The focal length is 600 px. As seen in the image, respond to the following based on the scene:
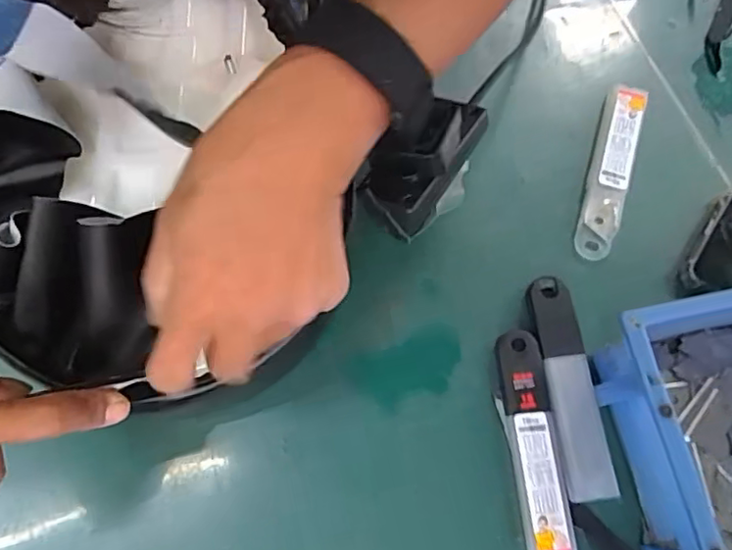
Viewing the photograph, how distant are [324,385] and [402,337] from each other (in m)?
0.056

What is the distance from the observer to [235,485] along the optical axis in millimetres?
353

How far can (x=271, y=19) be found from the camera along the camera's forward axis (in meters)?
0.367

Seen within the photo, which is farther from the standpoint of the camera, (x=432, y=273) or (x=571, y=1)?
(x=571, y=1)

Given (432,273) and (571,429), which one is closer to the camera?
(571,429)

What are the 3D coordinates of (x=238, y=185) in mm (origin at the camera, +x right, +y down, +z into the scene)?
(-47, -33, 221)

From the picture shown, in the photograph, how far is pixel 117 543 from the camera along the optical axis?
340 millimetres

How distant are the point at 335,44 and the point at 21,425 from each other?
19.4 cm

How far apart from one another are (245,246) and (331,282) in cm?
3.9

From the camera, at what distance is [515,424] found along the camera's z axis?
0.347m

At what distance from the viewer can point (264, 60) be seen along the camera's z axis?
375mm

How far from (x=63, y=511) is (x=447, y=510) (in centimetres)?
22.0

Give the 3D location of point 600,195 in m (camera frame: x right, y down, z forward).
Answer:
(0.153, -0.052, 0.397)

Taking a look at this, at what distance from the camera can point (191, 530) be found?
34.5 centimetres

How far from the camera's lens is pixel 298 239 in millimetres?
227

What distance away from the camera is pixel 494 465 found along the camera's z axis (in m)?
0.351

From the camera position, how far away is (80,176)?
350mm

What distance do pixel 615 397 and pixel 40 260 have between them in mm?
325

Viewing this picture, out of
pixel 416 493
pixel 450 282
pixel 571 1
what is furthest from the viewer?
pixel 571 1

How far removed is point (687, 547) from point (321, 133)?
256 mm

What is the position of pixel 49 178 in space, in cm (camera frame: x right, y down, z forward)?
(-17.7, -5.4, 33.4)

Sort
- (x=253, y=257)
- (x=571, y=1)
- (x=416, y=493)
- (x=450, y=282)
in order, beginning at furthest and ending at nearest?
(x=571, y=1) > (x=450, y=282) > (x=416, y=493) > (x=253, y=257)

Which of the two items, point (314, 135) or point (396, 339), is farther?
point (396, 339)
